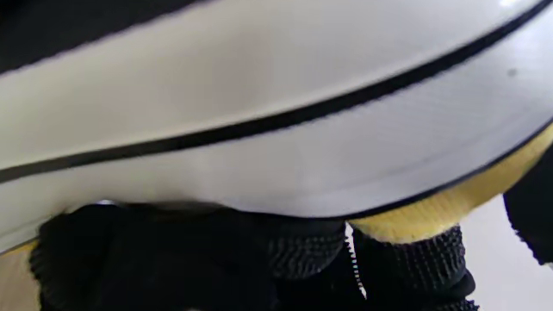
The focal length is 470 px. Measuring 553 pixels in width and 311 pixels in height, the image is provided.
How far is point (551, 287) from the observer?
1.523ft

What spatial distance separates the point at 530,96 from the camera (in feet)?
0.212

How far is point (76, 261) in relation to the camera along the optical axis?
7.4 cm

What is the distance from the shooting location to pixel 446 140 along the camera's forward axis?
6.8 centimetres

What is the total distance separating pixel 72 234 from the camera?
0.252 feet

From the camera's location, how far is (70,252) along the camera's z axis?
7.5cm
